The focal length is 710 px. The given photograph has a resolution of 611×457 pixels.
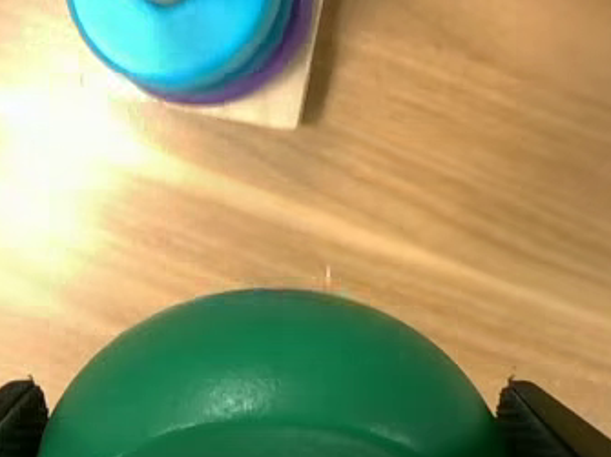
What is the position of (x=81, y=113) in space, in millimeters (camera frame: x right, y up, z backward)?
(-91, 46, -280)

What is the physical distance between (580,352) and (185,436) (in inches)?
9.94

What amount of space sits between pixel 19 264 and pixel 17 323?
2.6 cm

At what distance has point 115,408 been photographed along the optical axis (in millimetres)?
78

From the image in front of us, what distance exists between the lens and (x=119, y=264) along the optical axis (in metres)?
0.29

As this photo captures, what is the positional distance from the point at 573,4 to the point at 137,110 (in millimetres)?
172

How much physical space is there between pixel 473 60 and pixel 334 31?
2.12 inches

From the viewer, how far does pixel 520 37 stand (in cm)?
26.4

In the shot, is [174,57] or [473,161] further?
[473,161]

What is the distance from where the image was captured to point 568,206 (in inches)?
10.99

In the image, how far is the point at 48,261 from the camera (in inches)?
11.65

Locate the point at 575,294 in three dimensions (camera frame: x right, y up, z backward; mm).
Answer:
(106, -25, -288)

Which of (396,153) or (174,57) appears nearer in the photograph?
(174,57)

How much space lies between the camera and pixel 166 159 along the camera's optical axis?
0.28 m

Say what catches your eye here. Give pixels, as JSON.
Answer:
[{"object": "dark green ring", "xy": [272, 396]}]

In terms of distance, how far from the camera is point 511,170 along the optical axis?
0.28 metres

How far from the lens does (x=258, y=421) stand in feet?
0.24

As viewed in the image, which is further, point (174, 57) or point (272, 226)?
point (272, 226)
